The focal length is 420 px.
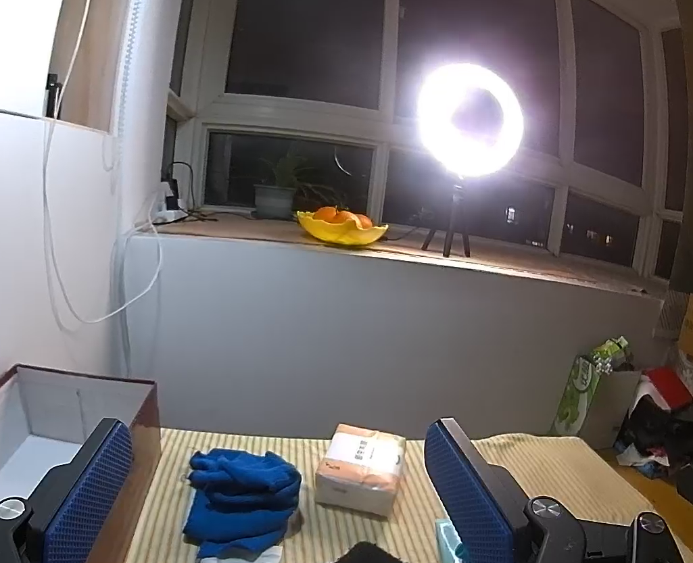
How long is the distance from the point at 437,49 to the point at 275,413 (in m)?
1.50

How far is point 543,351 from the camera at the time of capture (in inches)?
38.84

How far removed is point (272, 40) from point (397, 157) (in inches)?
26.00

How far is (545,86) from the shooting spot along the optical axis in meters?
1.64

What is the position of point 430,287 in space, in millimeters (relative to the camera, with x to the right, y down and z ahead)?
(181, 12, 888)

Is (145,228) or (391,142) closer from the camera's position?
(145,228)

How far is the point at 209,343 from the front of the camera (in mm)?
829

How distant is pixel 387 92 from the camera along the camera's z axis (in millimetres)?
1500

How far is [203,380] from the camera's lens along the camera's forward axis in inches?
33.19

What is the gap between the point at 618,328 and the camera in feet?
3.38

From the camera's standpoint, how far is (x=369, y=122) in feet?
4.97

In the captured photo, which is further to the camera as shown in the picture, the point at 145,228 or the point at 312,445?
the point at 145,228

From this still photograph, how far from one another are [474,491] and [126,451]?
92 millimetres

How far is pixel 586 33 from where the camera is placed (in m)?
1.59

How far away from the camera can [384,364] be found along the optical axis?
0.91 m

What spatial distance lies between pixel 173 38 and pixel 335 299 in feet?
2.65

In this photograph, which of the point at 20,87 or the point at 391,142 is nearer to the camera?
the point at 20,87

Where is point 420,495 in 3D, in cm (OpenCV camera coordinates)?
(9.4, 24.3, 43.4)

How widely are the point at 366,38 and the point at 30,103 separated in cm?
139.4

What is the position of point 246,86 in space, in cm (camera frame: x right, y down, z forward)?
(-34.9, -73.6, 141.2)

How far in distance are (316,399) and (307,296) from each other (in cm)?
23.8

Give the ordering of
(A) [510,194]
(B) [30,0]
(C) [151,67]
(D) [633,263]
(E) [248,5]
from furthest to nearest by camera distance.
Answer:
1. (D) [633,263]
2. (A) [510,194]
3. (E) [248,5]
4. (C) [151,67]
5. (B) [30,0]

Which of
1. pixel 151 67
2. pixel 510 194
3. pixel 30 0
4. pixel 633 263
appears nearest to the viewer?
pixel 30 0
